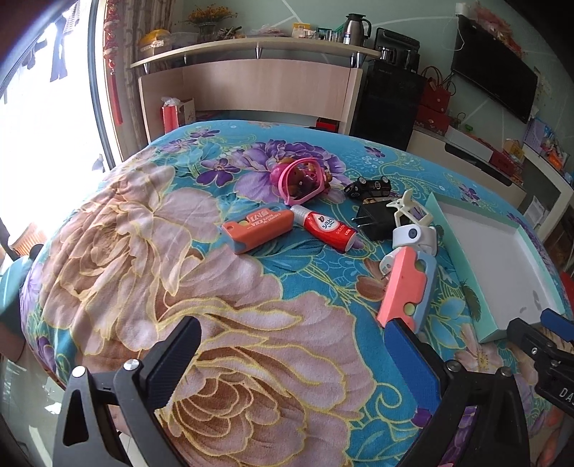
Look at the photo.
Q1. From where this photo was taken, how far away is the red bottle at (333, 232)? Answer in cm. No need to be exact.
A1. 21 centimeters.

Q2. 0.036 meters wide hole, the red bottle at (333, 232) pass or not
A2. Yep.

